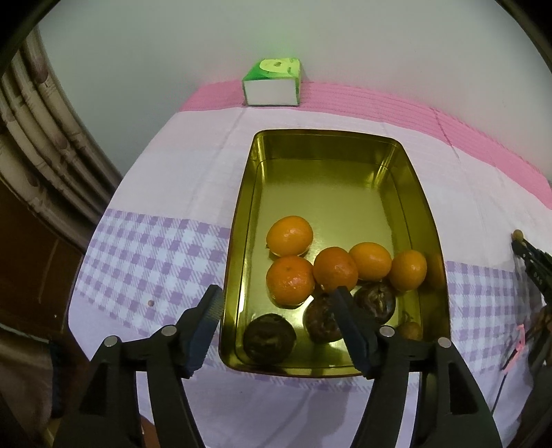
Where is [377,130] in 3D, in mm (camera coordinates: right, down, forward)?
(167, -169, 290)

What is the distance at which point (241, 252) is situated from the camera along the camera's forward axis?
0.605 ft

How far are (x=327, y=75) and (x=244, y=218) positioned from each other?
39.9 cm

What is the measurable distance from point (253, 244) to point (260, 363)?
0.112m

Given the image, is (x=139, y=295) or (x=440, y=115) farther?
(x=440, y=115)

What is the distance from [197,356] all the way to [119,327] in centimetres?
18.5

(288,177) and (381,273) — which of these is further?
(288,177)

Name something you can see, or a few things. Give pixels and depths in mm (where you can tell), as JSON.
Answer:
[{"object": "curtain", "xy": [34, 137]}, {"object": "open gold tin", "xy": [242, 220], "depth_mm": 185}, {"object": "green tissue box", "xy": [273, 82], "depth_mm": 293}]

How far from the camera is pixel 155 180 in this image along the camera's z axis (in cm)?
26.6

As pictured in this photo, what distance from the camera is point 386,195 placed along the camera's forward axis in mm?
225

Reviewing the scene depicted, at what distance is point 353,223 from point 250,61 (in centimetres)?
42.6

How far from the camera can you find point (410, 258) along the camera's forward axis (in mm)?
155

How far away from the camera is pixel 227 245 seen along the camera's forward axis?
210 mm

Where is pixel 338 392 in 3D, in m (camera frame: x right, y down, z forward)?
(0.054, 0.137, 0.139)

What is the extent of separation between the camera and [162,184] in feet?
0.853

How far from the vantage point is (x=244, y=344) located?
0.490ft

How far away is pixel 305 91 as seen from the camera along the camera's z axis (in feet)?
1.192

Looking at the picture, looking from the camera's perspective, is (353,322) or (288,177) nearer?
(353,322)
